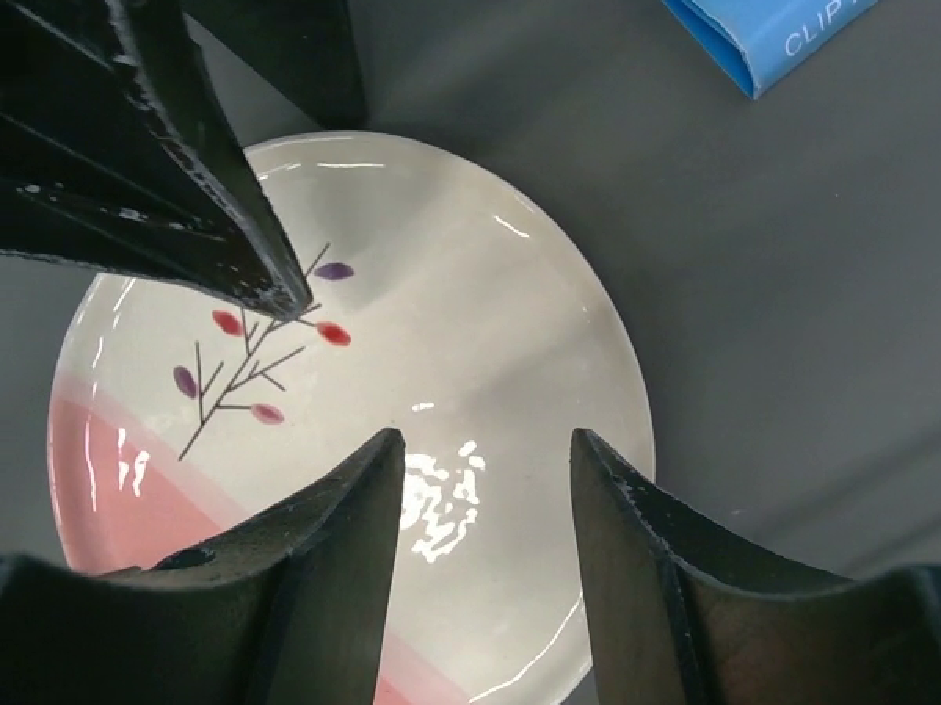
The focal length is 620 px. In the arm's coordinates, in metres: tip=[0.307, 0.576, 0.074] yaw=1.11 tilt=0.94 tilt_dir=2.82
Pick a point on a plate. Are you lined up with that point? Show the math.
Plate: at (461, 326)
Spot straight below the gripper: (514, 430)
Offset right in the image ≈ -0.018 m
Offset up in the image ≈ 0.032 m
Image right, in the arm's axes = (cos(yaw), sin(yaw)) = (cos(1.11), sin(1.11)) = (0.445, 0.896)
Image up, in the arm's axes = (-sin(yaw), cos(yaw)) = (-0.896, 0.445)
Move = offset right · image right + offset up · image up = -0.018 · (0.445, 0.896) + 0.032 · (-0.896, 0.445) = (-0.037, -0.002) m
Goal = tip + move = (0.307, 0.576) + (-0.037, -0.002) = (0.270, 0.574) m
Length of the move = √((-0.037)² + (-0.002)²) = 0.037 m
Lined up (within 0.02 m)? 0.037 ≥ 0.02, so no
